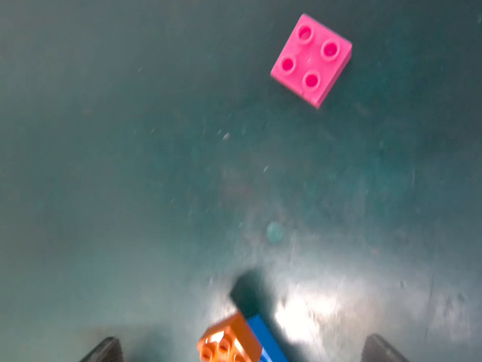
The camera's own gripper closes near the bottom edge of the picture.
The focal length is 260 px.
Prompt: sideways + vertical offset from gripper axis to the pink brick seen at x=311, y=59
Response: 4.3 centimeters to the right, 9.2 centimeters up

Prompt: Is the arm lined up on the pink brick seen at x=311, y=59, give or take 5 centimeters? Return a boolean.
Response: false

